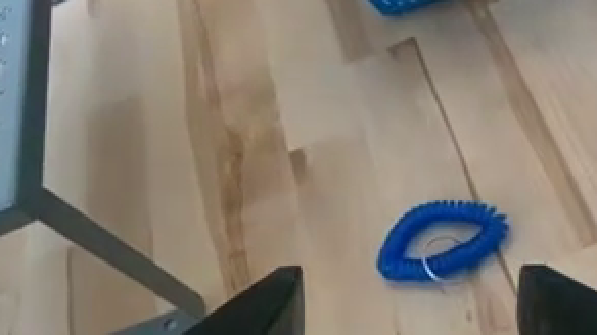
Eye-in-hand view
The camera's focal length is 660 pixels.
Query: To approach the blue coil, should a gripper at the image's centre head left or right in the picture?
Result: right
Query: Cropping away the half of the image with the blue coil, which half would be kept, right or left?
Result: left
